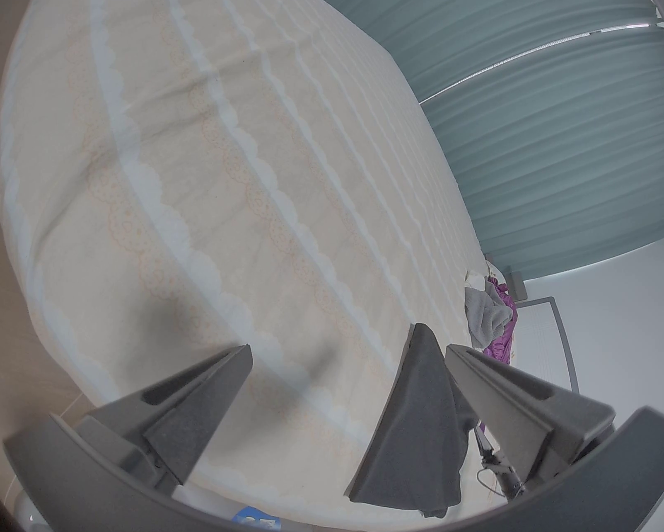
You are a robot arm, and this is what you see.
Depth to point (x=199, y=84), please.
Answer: Roughly 11.0 cm from the viewpoint.
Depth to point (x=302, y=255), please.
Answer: Roughly 15.8 cm from the viewpoint.
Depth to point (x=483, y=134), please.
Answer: Roughly 108.9 cm from the viewpoint.
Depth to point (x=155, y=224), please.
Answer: Roughly 9.0 cm from the viewpoint.
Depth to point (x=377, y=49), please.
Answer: Roughly 64.9 cm from the viewpoint.
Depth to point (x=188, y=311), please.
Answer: Roughly 9.6 cm from the viewpoint.
